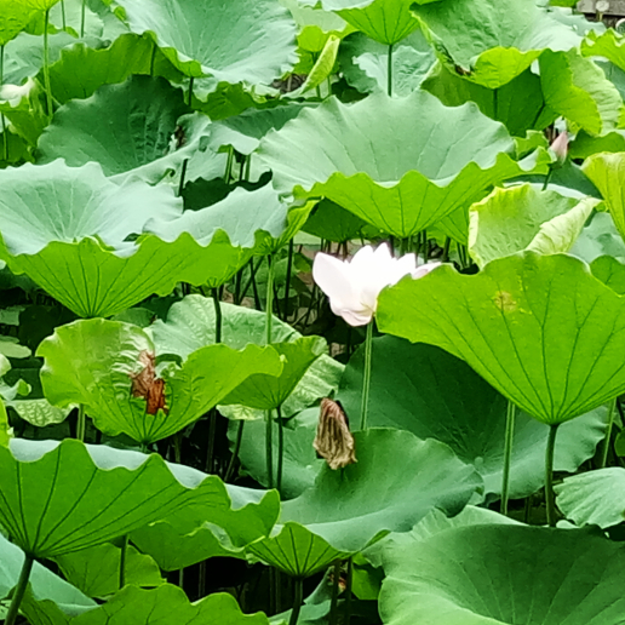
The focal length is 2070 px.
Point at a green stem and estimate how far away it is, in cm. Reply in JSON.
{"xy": [508, 456], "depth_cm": 325.0}
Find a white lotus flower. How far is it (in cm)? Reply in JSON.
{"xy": [363, 280], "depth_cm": 333.7}
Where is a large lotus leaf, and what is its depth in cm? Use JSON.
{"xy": [96, 496], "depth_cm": 286.9}
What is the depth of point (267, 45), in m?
4.808
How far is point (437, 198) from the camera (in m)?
3.587
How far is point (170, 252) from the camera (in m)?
3.408
